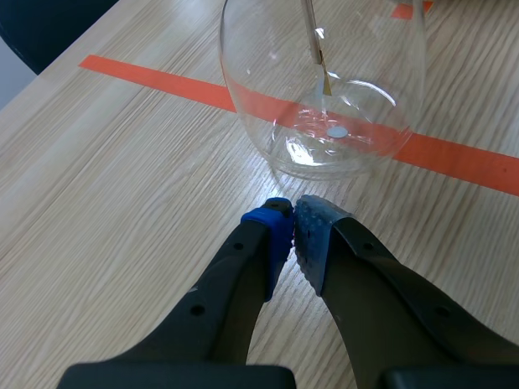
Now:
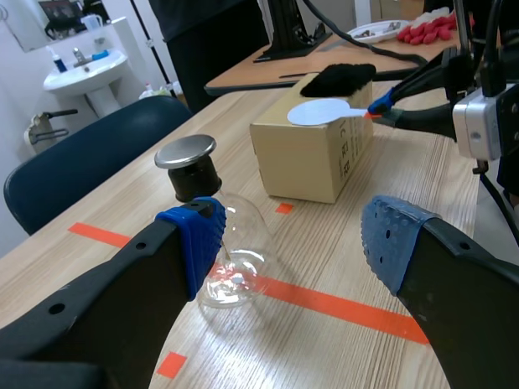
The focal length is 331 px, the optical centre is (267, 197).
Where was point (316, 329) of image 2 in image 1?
[515, 228]
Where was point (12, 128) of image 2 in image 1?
out of view
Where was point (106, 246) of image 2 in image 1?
[127, 84]
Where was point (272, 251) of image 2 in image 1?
[399, 84]
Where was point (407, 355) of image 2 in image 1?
out of view
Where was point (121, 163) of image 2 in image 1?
out of view
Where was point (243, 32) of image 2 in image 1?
out of view
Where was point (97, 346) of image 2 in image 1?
on the gripper
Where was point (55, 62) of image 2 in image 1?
out of view
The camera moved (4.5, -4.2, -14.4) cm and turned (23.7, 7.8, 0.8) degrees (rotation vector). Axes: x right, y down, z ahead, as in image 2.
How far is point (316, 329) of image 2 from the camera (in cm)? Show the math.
Match in image 1: (515, 228)
Lens distortion: small
With the camera's turn undone = (515, 228) rotated by (-23.7, -7.8, -0.8) degrees = (478, 367)
Disparity in x = 478 - 316 = 162 px
Pixels from centre = 478 - 267 = 211 px
Depth = (focal length × move right - pixels from centre × move ahead) / disparity = (331 × 4.5 - 211 × (-14.4)) / 162 = (1489.5 - (-3038.4)) / 162 = 4527.9 / 162 = 27.9 cm
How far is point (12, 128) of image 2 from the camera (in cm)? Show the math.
Match in image 1: out of view, so can't triangulate
Depth ≈ 197.0 cm
